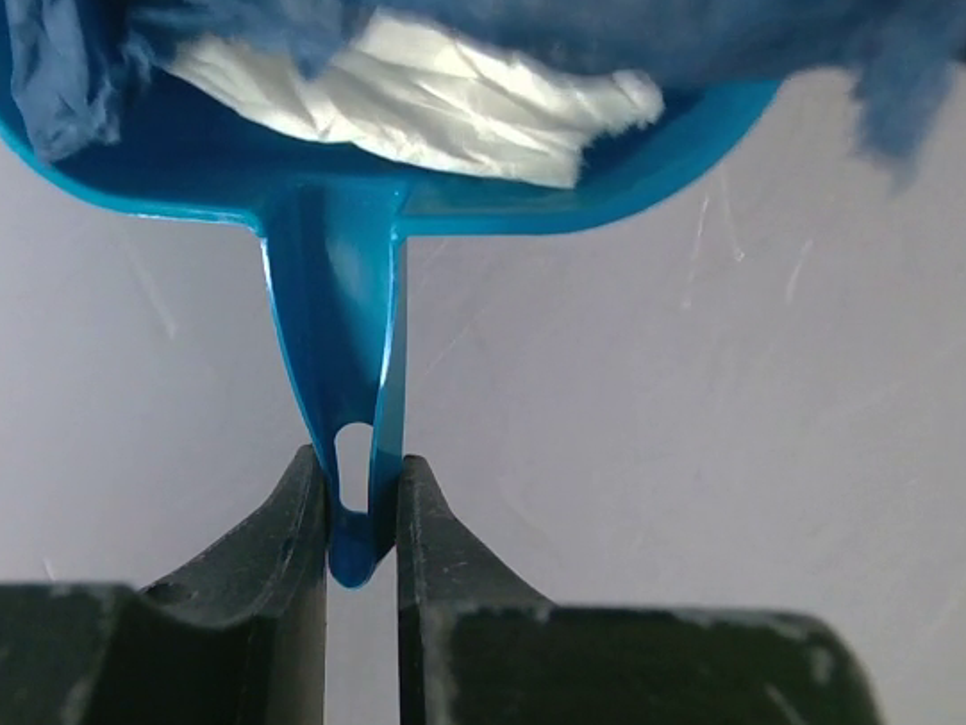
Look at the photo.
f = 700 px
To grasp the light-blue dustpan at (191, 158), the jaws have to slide left.
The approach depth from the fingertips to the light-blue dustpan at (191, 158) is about 1.4 centimetres.
